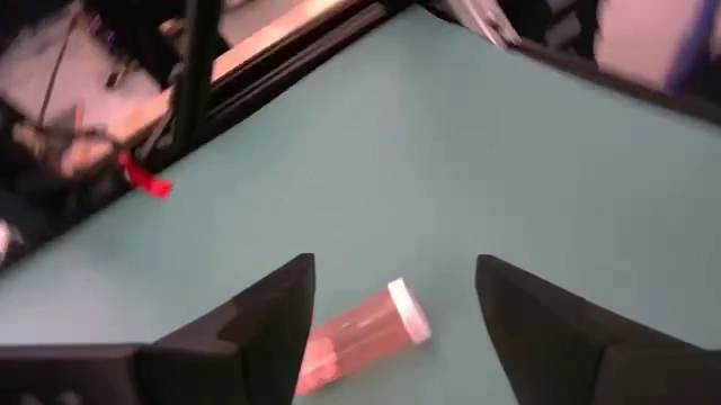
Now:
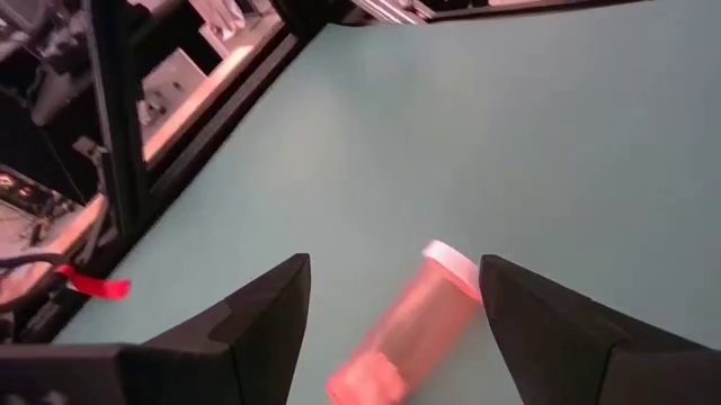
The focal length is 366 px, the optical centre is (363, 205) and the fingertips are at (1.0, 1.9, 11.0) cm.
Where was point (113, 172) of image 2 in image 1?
[182, 88]
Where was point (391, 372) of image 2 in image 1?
[331, 359]
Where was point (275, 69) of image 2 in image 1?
[356, 33]
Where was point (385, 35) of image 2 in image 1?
[468, 43]
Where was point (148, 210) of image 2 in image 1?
[203, 129]
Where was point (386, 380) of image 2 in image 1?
[325, 363]
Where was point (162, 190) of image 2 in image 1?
[221, 115]
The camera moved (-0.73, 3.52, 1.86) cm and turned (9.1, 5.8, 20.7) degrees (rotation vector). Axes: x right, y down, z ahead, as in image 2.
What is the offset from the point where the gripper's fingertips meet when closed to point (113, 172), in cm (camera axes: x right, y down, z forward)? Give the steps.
Same point in image 1: (182, 88)
Lens distortion: small
Without the rotation = (182, 88) rotated by (-9.1, -5.8, -20.7) degrees = (118, 223)
Parallax in y = 223 - 172 = 51 px
Pixels from centre = 223 - 205 = 18 px
Depth = (focal length * move down - pixels from centre * move ahead) / parallax = (366 * 3.52 - 18 * 1.86) / 51 = (1288.32 - 33.48) / 51 = 1254.84 / 51 = 24.6 cm
Right of the camera: about -17.0 cm
Down from the camera: about -2.3 cm
From the fingertips = (right, down, depth) - fingertips = (-17.0, -2.3, 24.6) - (1.0, 1.9, 11.0) = (-18.0, -4.2, 13.6) cm
Between the fingers? no
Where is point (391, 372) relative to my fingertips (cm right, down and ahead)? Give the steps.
Same point in image 1: (331, 359)
Lens distortion: small
Without the rotation = (331, 359) rotated by (-9.1, -5.8, -20.7) degrees = (363, 442)
Parallax in y = 442 - 372 = 70 px
Pixels from centre = 442 - 205 = 237 px
Depth = (focal length * move down - pixels from centre * move ahead) / parallax = (366 * 3.52 - 237 * 1.86) / 70 = (1288.32 - 440.82) / 70 = 847.5 / 70 = 12.1 cm
Right of the camera = (x - centre x) * depth / focal length = (391 - 363) * 12.1 / 366 = 0.9 cm
Down from the camera = (y - centre y) * depth / focal length = (372 - 205) * 12.1 / 366 = 5.5 cm
From the fingertips = (right, down, depth) - fingertips = (0.9, 5.5, 12.1) - (1.0, 1.9, 11.0) = (-0.1, 3.6, 1.1) cm
Between the fingers? no
